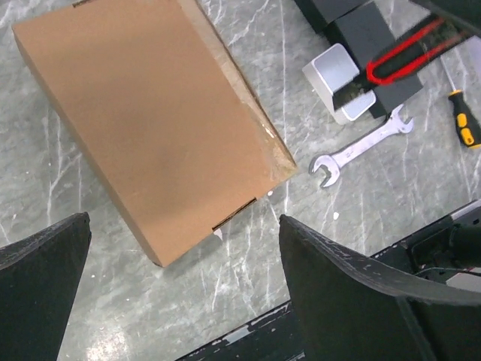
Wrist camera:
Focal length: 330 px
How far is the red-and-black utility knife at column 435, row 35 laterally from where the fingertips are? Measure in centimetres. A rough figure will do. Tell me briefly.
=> Just about 19cm right.
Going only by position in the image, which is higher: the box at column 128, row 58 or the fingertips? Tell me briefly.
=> In the image, the box at column 128, row 58 appears higher than the fingertips.
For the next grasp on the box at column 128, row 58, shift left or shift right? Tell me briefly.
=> Left, no doubt.
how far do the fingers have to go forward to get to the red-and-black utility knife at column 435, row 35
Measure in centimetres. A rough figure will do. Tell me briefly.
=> Approximately 16cm.
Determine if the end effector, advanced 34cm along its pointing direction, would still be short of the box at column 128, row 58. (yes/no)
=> No
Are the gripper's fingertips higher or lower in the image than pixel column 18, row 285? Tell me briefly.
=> In the image, the gripper's fingertips appear higher than pixel column 18, row 285.
